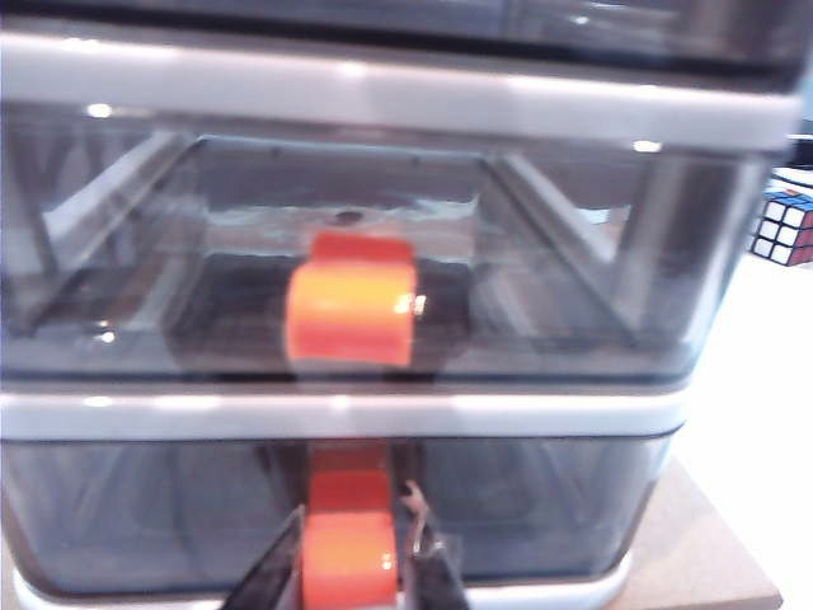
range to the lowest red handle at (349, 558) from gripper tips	4mm
